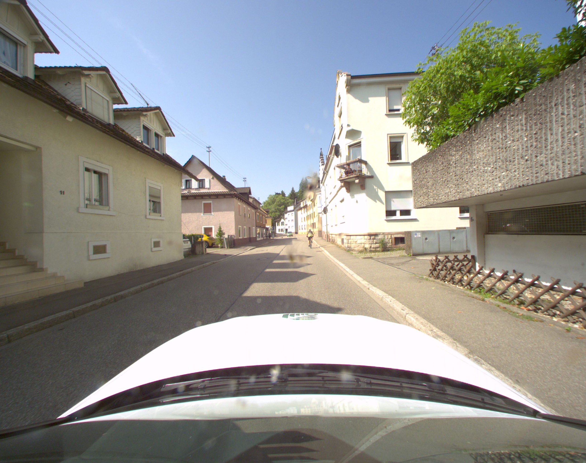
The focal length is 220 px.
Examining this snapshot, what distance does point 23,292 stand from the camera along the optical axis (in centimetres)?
535

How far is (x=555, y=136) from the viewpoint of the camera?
283 cm

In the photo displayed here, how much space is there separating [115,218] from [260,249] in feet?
45.5

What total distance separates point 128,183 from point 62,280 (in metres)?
4.53

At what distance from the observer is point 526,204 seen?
486 cm

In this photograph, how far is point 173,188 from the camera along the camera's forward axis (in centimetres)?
1241

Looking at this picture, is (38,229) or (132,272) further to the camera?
(132,272)

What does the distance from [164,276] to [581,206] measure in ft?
36.7

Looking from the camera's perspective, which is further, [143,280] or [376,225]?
[376,225]

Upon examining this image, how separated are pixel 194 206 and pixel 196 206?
180mm

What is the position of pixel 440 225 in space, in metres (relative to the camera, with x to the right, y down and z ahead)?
(8.93, -0.30, 13.69)

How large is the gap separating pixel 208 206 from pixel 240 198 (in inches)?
138

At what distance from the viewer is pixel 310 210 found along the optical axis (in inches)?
2607

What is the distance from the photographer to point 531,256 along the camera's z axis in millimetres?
4804

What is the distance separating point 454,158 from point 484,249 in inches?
119

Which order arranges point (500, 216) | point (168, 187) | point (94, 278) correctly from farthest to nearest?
point (168, 187) → point (94, 278) → point (500, 216)

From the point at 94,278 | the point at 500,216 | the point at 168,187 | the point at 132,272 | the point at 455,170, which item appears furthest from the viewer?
the point at 168,187

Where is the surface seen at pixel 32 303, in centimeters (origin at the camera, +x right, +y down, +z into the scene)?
(-609, 167, 504)

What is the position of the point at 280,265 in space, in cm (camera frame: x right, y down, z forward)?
(-73, 155, 971)

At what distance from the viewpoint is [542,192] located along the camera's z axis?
4097 mm

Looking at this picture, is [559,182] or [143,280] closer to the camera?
[559,182]

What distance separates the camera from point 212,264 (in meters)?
12.2

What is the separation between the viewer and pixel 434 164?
5.27 meters
